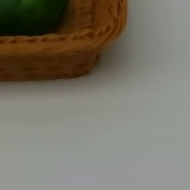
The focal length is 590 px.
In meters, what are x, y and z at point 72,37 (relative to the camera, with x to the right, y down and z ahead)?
(-0.019, -0.049, 0.504)

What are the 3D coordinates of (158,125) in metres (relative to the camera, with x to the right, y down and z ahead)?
(0.056, 0.027, 0.510)

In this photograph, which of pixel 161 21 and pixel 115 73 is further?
pixel 161 21

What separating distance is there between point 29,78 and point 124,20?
10.7 centimetres

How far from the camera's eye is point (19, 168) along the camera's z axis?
1.590 ft

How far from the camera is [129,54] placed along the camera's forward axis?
0.580 metres

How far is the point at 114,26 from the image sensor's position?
51.1 centimetres

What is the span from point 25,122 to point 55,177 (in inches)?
2.73

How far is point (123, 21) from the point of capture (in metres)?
0.515

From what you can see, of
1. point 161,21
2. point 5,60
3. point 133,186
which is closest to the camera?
point 133,186

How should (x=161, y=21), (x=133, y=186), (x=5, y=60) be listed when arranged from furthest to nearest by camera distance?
(x=161, y=21), (x=5, y=60), (x=133, y=186)

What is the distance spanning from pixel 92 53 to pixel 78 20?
102 millimetres

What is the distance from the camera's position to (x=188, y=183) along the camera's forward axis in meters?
0.463

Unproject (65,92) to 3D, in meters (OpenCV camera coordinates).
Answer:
(-0.027, -0.003, 0.546)

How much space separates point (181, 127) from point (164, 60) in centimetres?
9.0

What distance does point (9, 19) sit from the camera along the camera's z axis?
556 mm

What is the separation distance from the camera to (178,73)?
555 millimetres

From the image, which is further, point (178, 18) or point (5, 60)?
point (178, 18)

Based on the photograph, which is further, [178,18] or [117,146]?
[178,18]

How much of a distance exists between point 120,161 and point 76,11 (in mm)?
206

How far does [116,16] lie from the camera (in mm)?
519

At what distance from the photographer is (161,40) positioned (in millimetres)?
593

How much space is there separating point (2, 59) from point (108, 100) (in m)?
0.101
